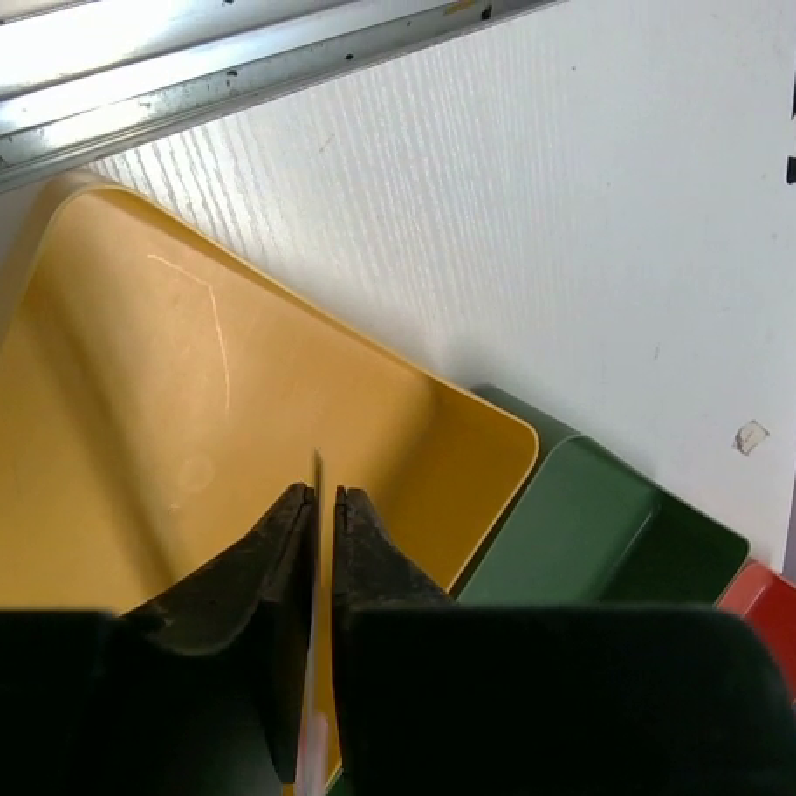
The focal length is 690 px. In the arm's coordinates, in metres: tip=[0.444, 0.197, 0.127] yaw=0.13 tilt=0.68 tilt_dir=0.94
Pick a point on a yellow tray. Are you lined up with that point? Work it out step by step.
Yellow tray: at (144, 388)
Spot straight below the gripper: (180, 361)
Offset right in the picture ≈ -0.014 m
Offset up in the picture ≈ -0.007 m
Picture right, in the arm's axes = (cos(yaw), sin(yaw)) = (cos(0.13), sin(0.13)) = (0.992, 0.130)
Picture up, in the arm's axes = (-sin(yaw), cos(yaw)) = (-0.130, 0.992)
Move = offset right × picture right + offset up × picture up = -0.014 × (0.992, 0.130) + (-0.007) × (-0.130, 0.992) = (-0.013, -0.009) m
New position = tip + move = (0.444, 0.197) + (-0.013, -0.009) = (0.431, 0.188) m
Length of the move = √((-0.013)² + (-0.009)²) = 0.016 m
Lined up (within 0.02 m)? 0.016 < 0.02, so yes
